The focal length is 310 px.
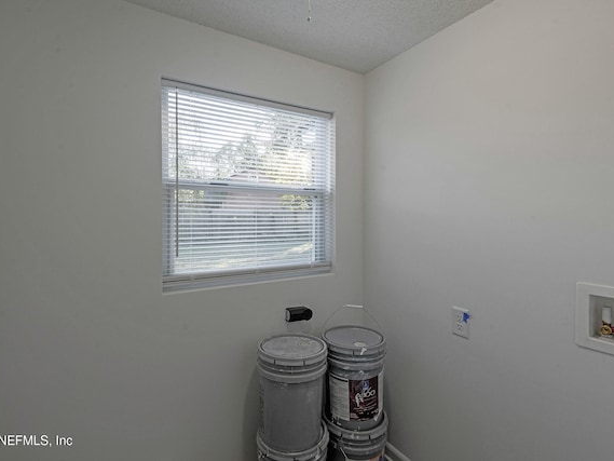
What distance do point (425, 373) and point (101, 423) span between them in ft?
5.78

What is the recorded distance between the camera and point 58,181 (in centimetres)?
140

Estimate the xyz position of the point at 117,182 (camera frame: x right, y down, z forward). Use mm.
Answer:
(-941, -235, 1517)

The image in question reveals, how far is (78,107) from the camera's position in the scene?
1428 millimetres

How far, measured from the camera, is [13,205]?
1.31 metres

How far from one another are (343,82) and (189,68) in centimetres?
107

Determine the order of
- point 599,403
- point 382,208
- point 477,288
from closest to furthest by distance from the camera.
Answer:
point 599,403 → point 477,288 → point 382,208

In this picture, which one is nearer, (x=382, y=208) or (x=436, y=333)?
(x=436, y=333)

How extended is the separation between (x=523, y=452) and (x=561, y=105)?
154 centimetres

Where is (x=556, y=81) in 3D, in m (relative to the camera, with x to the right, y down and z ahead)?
(1.04, -0.62, 1.33)

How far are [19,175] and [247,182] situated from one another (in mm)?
1066

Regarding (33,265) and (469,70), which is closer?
(33,265)

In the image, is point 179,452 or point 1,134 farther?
point 179,452

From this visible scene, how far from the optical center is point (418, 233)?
6.39ft

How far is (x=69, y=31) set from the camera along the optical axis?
1.41 meters

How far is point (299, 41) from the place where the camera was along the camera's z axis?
1878mm

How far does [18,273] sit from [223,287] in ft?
3.02

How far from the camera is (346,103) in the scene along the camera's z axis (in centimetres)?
225

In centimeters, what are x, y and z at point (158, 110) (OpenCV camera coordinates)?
(-78, -63, 161)

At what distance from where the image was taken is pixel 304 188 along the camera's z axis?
84.7 inches

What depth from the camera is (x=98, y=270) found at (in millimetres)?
1477

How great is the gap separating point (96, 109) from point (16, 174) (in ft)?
1.46

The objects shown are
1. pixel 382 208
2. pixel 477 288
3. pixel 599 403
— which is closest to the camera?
pixel 599 403
